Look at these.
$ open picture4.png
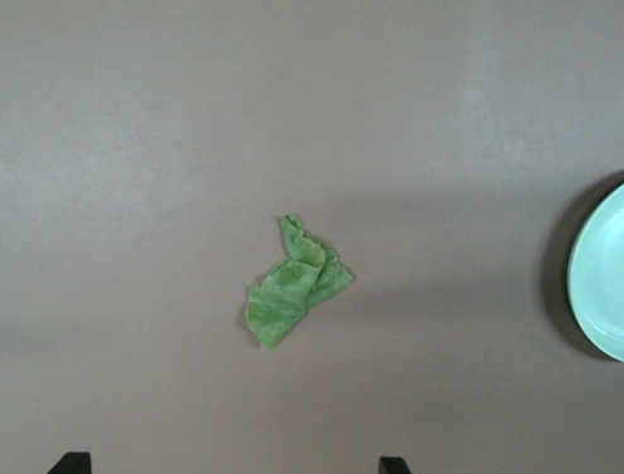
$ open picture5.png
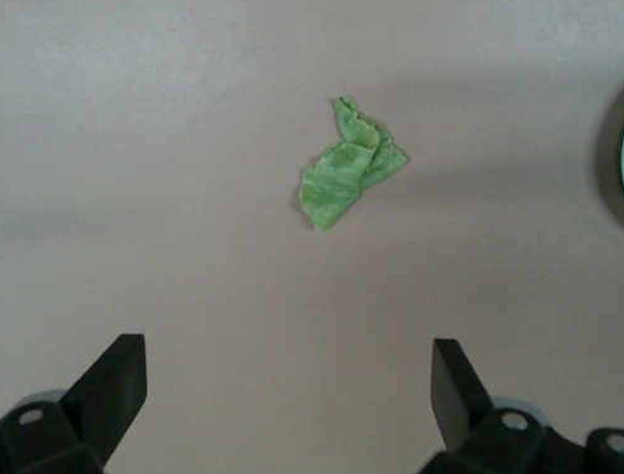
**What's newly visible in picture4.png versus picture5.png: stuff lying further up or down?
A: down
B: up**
B

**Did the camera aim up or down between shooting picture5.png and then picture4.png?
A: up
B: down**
A

